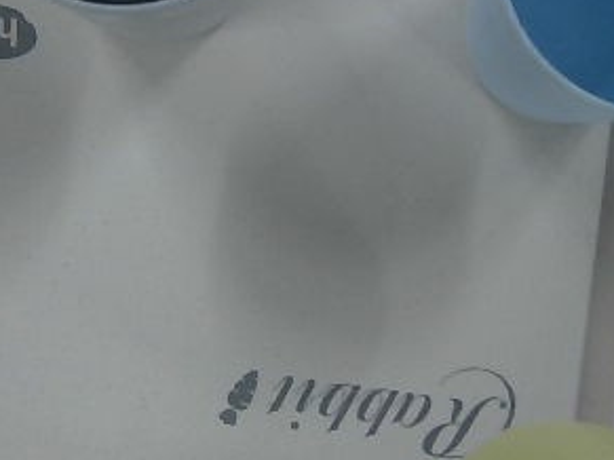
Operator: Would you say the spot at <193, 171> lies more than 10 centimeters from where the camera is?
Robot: Yes.
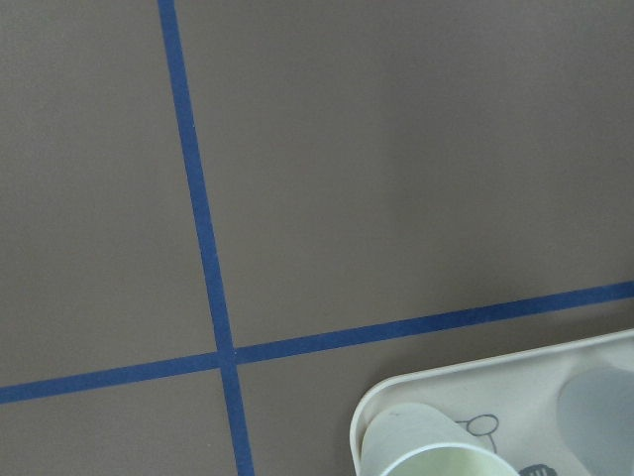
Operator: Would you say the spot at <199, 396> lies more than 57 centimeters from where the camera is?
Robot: No.
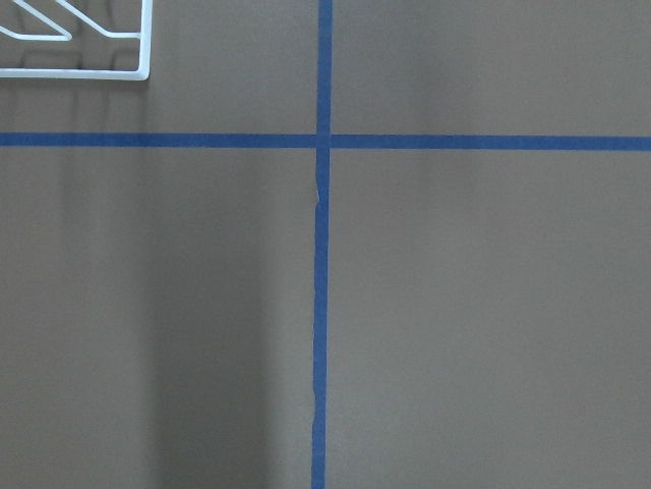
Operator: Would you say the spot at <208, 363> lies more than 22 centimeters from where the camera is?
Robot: Yes.
